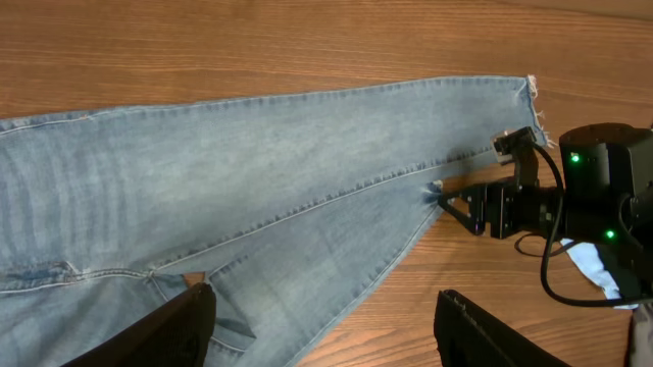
**Question:** Is the denim at (266, 192) less than 20 cm away from the gripper tips or not?
Options: Yes | No
**Answer:** No

